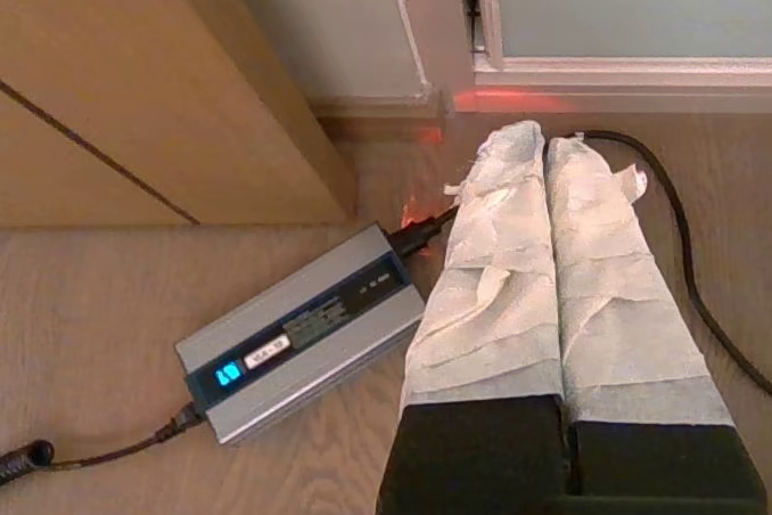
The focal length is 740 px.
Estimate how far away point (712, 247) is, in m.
0.728
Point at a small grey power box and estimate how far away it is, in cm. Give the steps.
Position in the image: (269, 357)
Endpoints: (195, 402), (407, 272)
Size in pixels = sqrt((407 - 195)^2 + (402 - 272)^2) = 249 px
Real size: about 22.0 cm
Distance from the camera = focal length * real size / size in pixels = 740 * 22.0 / 249 = 65.4 cm
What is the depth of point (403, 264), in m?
0.687
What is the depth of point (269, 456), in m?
0.690
